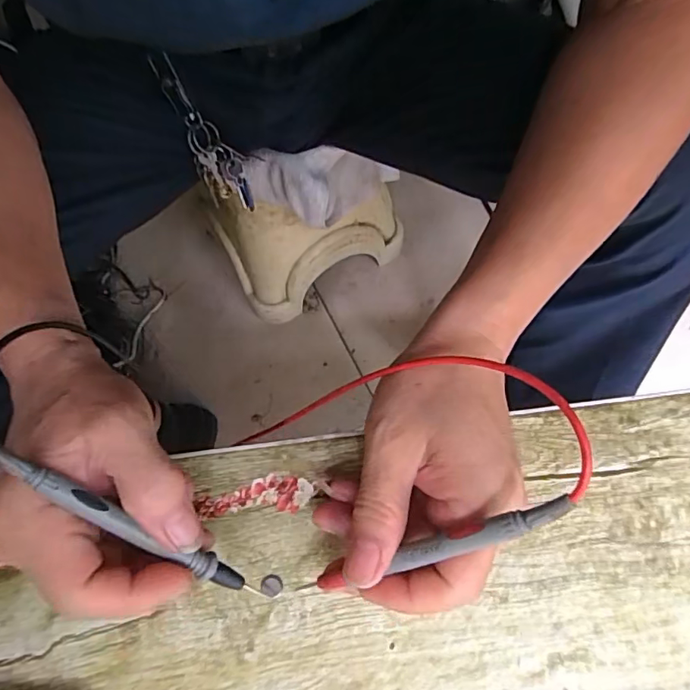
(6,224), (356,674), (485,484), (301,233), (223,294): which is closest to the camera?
(485,484)

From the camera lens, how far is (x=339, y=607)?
0.889 feet

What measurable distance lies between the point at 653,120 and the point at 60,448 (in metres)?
0.330

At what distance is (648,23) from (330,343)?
24.52 inches

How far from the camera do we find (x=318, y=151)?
0.585 m

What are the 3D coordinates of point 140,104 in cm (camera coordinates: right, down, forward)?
(-19.8, -23.4, 49.2)

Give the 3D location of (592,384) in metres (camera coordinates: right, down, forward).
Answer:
(0.252, 0.040, 0.517)

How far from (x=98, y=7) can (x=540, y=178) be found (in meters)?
0.283

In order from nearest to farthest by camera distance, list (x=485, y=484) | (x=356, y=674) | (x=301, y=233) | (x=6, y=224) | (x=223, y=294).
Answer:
(x=485, y=484) → (x=356, y=674) → (x=6, y=224) → (x=301, y=233) → (x=223, y=294)

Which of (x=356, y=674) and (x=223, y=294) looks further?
(x=223, y=294)

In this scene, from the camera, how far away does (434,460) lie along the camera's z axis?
8.86 inches

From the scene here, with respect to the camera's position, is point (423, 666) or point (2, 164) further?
point (2, 164)

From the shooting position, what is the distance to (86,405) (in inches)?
9.02

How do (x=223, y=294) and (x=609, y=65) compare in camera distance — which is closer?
(x=609, y=65)

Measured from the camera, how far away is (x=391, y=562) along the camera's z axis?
22.0cm

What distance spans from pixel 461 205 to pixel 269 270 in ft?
1.267

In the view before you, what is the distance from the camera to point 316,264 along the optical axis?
2.547 ft

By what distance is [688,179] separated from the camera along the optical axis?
33.0cm

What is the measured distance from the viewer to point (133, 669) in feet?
0.861

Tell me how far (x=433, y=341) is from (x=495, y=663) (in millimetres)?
168

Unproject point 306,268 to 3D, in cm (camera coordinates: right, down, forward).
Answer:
(-5.9, -11.7, 77.6)

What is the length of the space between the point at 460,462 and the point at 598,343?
337mm

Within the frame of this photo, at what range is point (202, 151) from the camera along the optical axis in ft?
1.645
